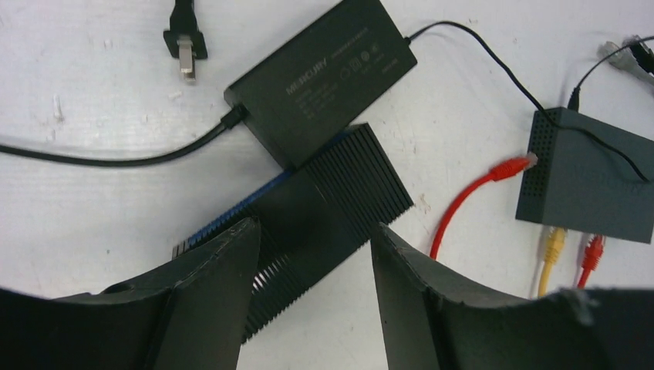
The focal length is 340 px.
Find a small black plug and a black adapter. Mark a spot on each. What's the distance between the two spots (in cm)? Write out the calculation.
Small black plug: at (183, 38), depth ~ 17.3 cm
Black adapter: at (307, 90), depth ~ 18.5 cm
Difference across the image ~ 6.9 cm
Depth difference = 18.5 - 17.3 = 1.2 cm
Total distance = sqrt(difference across the image**2 + depth difference**2) = sqrt(6.9**2 + 1.2**2) = 7.0 cm
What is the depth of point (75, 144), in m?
0.179
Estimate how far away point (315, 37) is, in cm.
18.4
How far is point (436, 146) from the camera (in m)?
0.261
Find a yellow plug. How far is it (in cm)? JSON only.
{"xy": [554, 244], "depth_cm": 29.3}
